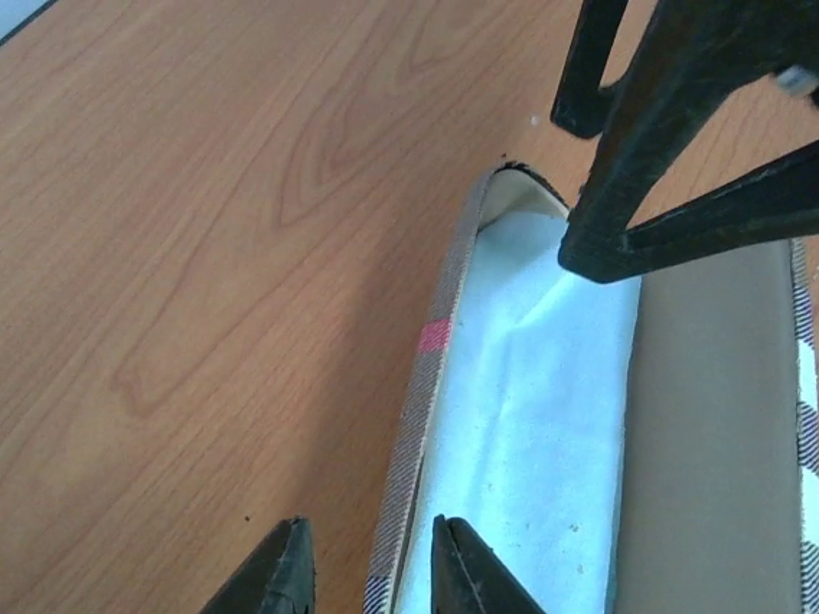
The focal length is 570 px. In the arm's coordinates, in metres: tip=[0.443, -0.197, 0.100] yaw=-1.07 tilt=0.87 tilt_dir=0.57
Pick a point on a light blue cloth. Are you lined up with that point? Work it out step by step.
Light blue cloth: at (527, 440)
Where the gripper would land if lowered straight down: (385, 569)
Error right in the image ≈ 0.042 m
Error up in the image ≈ 0.039 m
Image right, in the arm's axes = (cos(yaw), sin(yaw)) = (cos(-1.07), sin(-1.07)) = (0.480, -0.877)
Image up, in the arm's axes = (-sin(yaw), cos(yaw)) = (0.877, 0.480)
Move = error right × image right + error up × image up = 0.042 × (0.480, -0.877) + 0.039 × (0.877, 0.480) = (0.054, -0.018) m
New position = tip + move = (0.443, -0.197) + (0.054, -0.018) = (0.497, -0.215) m
Distance to move = √(0.054² + (-0.018)²) = 0.057 m
Lined up (within 0.02 m)? 0.057 ≥ 0.02, so no
